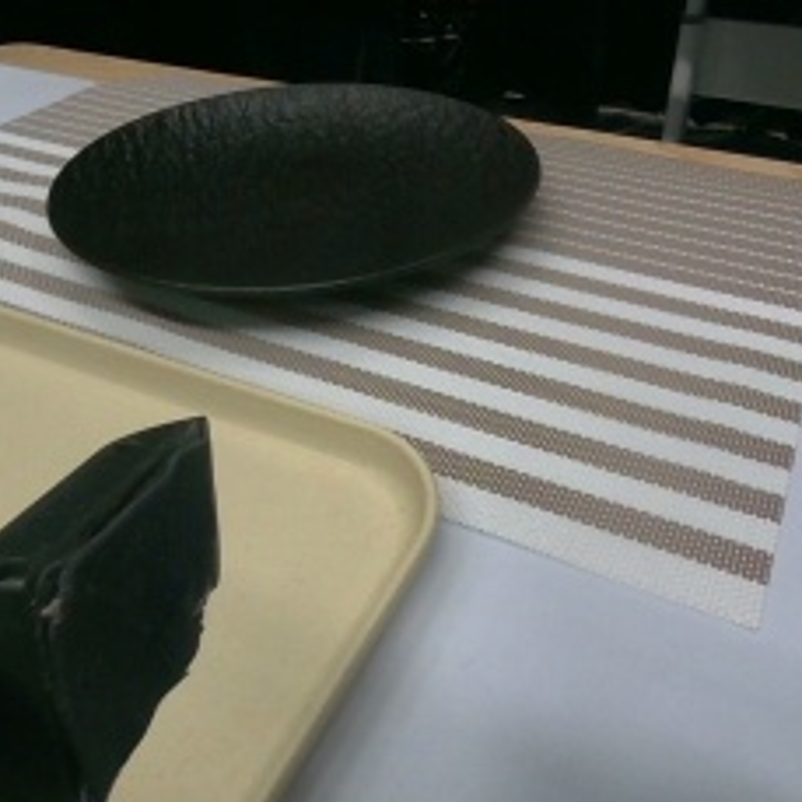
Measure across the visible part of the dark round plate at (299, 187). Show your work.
True span ≈ 20.2 cm
Edge pixels: (50, 189), (534, 189)
Span in pixels = 534 − 50 = 484 px
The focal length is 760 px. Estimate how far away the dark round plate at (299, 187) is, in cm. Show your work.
Distance from the camera = focal length × true span ÷ span in pixels = 760 × 20.2 ÷ 484 = 31.7 cm
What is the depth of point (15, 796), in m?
0.065
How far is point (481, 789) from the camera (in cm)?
15.6
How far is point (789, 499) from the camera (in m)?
0.215
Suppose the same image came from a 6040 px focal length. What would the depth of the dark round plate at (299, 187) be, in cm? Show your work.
Distance from the camera = focal length × true span ÷ span in pixels = 6040 × 20.2 ÷ 484 = 252.1 cm
